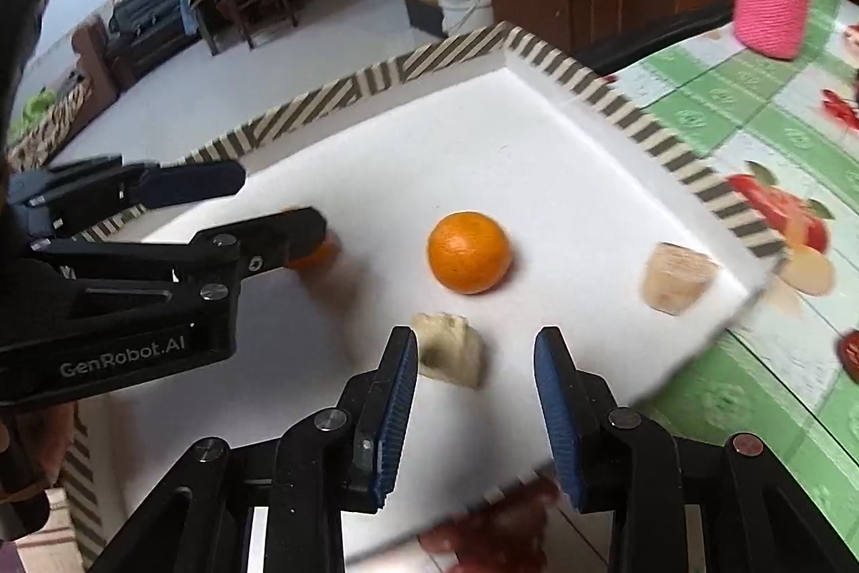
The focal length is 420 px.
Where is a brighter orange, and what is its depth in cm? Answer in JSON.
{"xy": [469, 252], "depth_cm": 16.2}
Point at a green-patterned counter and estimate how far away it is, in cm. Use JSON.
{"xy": [703, 106], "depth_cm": 25.9}
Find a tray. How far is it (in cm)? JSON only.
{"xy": [520, 154], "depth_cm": 22.9}
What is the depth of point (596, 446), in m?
0.072
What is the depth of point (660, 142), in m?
0.188
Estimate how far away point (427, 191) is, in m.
0.218
